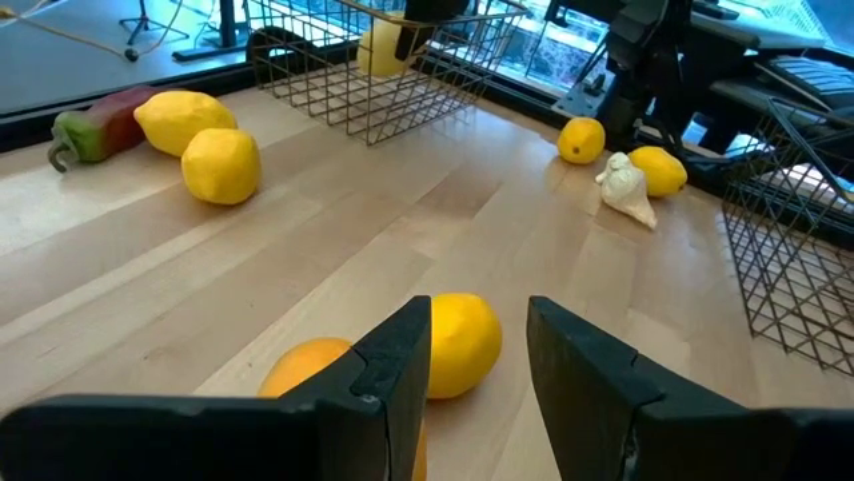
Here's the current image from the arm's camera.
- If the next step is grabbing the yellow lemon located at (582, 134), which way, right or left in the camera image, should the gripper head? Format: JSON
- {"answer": "right"}
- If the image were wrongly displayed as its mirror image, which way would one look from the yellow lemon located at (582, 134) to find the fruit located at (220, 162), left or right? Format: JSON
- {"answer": "right"}
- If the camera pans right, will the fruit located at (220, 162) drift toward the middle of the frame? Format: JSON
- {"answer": "no"}
